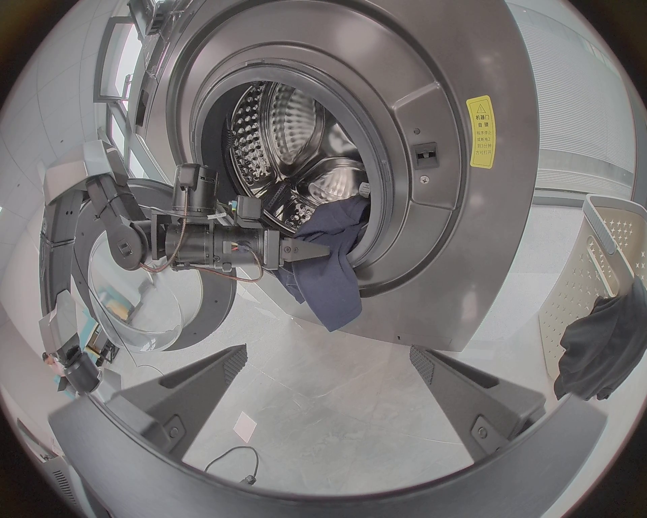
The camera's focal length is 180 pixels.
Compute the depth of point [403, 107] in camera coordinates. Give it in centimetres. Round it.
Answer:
10 centimeters.
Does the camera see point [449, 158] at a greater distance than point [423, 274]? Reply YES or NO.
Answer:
NO.
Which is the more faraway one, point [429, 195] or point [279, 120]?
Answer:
Point [279, 120].
